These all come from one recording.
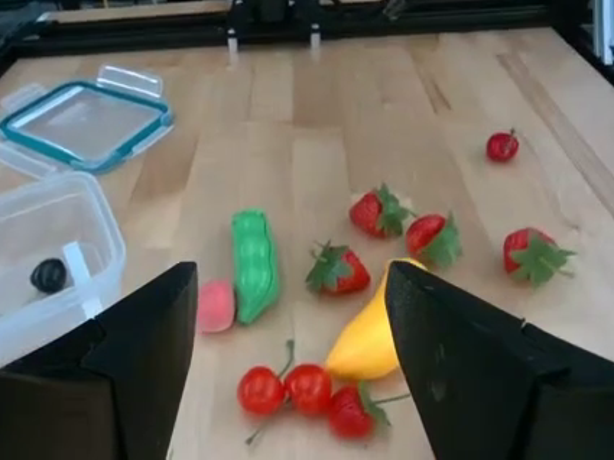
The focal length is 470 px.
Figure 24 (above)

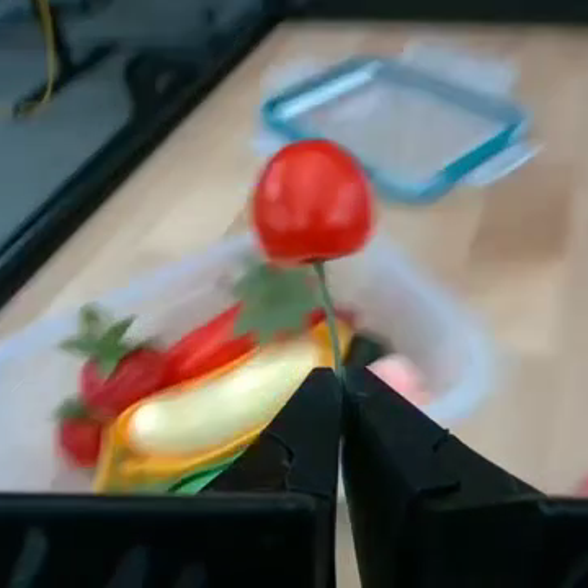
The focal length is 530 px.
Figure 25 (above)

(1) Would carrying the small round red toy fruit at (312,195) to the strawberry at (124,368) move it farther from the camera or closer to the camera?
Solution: Farther.
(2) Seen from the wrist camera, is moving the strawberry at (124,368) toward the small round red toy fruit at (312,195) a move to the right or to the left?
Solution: Right.
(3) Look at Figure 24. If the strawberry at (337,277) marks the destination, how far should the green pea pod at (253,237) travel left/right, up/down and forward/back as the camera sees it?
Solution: 0.053 m to the right, 0.023 m down, 0.024 m back.
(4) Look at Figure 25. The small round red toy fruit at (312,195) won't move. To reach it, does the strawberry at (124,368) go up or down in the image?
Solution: Up.
